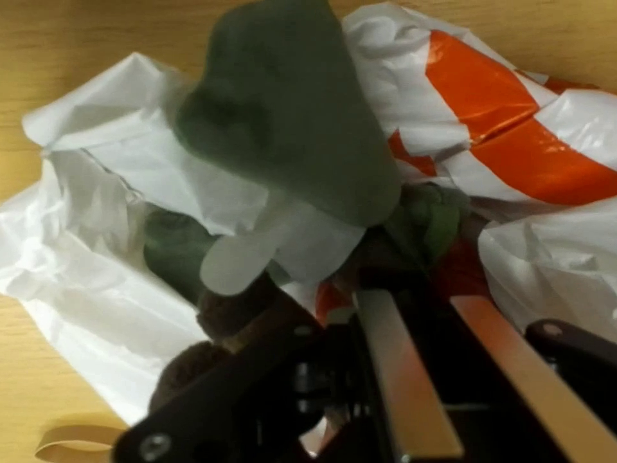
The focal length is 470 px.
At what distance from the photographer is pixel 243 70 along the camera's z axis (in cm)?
14.0

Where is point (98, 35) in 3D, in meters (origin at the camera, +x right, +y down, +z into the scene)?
(-0.087, -0.081, 0.196)

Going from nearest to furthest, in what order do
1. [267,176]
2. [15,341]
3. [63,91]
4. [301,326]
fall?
[301,326], [267,176], [63,91], [15,341]

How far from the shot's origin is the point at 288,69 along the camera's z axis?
5.58 inches

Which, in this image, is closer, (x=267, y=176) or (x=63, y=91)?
(x=267, y=176)

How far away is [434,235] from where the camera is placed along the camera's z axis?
0.157 metres

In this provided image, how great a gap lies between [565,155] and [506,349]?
78 millimetres

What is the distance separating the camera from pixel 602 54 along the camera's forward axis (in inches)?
7.81

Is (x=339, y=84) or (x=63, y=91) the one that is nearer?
(x=339, y=84)

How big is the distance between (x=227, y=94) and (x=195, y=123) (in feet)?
0.042

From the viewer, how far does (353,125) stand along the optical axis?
14.6cm

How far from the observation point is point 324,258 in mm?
153

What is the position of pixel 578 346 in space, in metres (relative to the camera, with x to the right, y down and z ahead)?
(0.065, 0.028, 0.114)

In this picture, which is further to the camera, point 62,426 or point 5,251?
point 62,426

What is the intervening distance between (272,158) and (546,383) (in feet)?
0.299

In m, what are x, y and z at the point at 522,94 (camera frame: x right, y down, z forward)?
(0.066, -0.042, 0.146)

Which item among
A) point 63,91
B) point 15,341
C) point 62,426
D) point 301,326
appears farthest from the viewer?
point 62,426

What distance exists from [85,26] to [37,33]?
21 mm

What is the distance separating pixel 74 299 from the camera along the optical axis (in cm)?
18.3

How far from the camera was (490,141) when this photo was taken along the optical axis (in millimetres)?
153

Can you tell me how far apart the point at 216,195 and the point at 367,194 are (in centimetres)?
4.8

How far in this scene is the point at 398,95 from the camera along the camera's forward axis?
15.4 centimetres

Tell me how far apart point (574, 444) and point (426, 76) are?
11.2 cm
